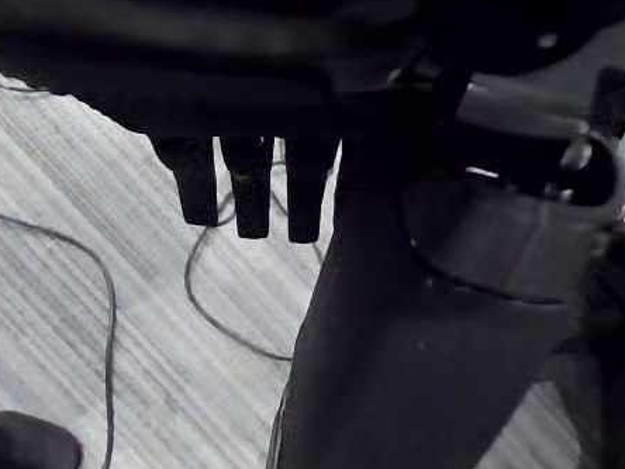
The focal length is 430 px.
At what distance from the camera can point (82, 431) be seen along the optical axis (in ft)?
1.721

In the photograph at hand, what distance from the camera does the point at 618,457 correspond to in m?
0.635

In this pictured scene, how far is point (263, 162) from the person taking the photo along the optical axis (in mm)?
131

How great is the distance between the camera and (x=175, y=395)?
574 millimetres

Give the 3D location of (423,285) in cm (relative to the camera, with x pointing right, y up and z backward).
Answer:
(1.7, -0.8, -6.3)

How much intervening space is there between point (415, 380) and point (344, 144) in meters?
0.041

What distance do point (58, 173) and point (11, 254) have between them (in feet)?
0.423

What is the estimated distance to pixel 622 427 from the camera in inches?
25.16

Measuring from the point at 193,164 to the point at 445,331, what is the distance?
79 mm

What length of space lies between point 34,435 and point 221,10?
604 mm

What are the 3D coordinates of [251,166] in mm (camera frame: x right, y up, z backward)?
(-18, 20, -129)

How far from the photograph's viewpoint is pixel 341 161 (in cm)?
7.2

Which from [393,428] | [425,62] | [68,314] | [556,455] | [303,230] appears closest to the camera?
[425,62]

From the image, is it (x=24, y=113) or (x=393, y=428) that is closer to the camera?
(x=393, y=428)

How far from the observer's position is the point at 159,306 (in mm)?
607

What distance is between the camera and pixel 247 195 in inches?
5.64

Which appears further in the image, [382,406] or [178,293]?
[178,293]

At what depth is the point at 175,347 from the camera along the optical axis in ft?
1.952

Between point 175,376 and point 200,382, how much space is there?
1.39 inches

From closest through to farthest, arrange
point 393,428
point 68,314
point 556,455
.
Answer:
point 393,428
point 68,314
point 556,455

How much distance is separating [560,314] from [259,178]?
96 mm

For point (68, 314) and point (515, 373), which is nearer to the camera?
point (515, 373)

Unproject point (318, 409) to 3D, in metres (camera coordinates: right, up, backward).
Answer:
(0.001, -0.032, -0.075)
